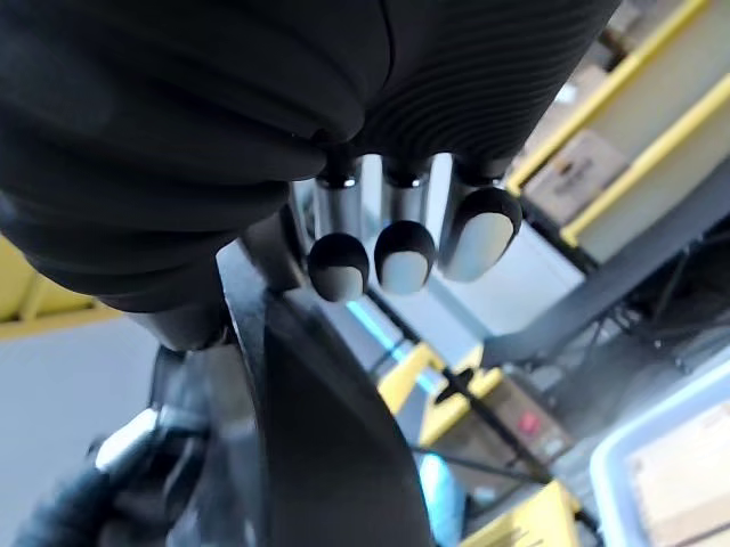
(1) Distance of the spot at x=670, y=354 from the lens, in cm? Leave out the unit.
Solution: 117.0
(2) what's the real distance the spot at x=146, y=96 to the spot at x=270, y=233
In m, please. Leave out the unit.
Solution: 0.054
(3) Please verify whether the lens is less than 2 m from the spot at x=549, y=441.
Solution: yep
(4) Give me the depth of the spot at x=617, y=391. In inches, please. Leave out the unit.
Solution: 49.2
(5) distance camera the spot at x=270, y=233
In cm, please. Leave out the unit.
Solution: 9.6
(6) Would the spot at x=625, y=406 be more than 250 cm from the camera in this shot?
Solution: nope
